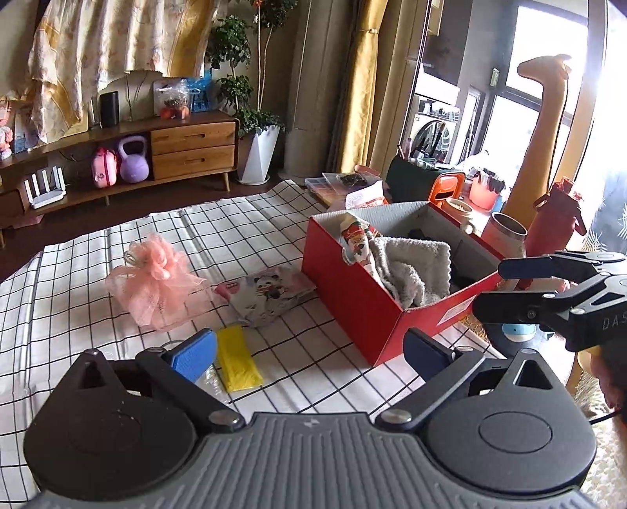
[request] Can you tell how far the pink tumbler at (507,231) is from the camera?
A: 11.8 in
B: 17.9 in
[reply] B
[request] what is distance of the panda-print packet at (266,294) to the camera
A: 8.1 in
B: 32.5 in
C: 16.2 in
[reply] C
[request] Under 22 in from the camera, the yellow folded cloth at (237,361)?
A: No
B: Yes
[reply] B
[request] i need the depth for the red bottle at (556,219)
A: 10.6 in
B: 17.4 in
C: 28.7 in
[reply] B
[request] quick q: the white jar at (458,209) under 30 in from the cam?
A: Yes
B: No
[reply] A
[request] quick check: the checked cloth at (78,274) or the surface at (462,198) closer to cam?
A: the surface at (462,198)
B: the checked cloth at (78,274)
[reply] B
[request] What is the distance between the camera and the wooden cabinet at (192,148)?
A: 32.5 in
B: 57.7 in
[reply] B
